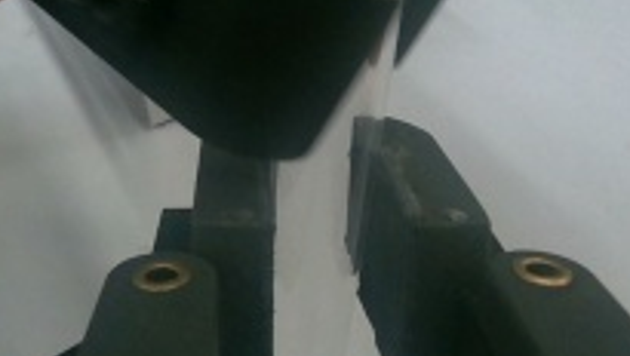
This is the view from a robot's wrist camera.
The z-distance from the camera to point x=354, y=185 is 8.9 cm.
The distance from the camera to point x=477, y=167 is 24.8 cm.
The distance from the camera to point x=161, y=121 is 26.2 cm.
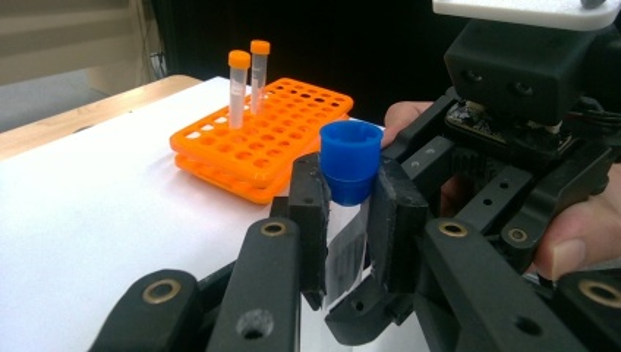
The z-distance from the camera to point x=229, y=49 is 138.5 cm.
The distance from the camera to point x=172, y=88 is 58.0 cm.
The distance from the camera to point x=182, y=185 is 34.0 cm.
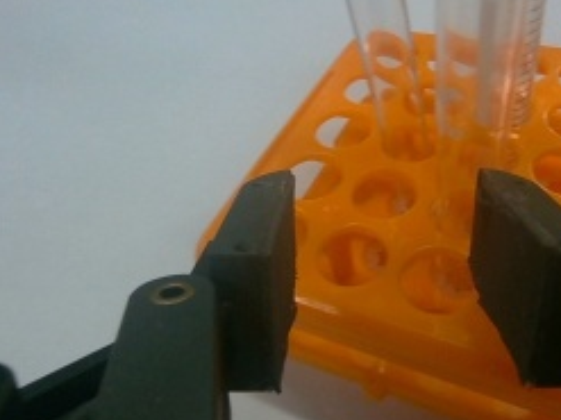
The z-distance from the camera to point x=412, y=89 is 13.5 cm.
The distance from the camera to point x=448, y=173 is 13.2 cm.
The distance from the camera to point x=364, y=278 is 12.0 cm.
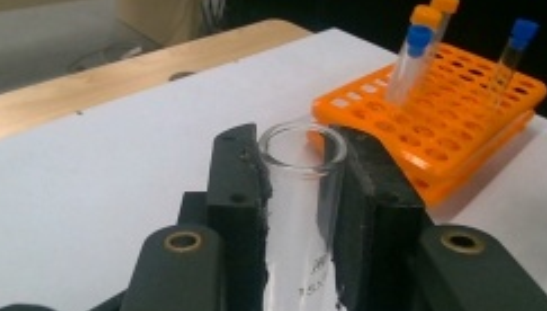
The z-distance from the camera to point x=57, y=179 is 35.2 cm.
The distance from the camera to point x=361, y=203 is 8.4 cm.
The distance from the camera to point x=169, y=32 is 202.7 cm.
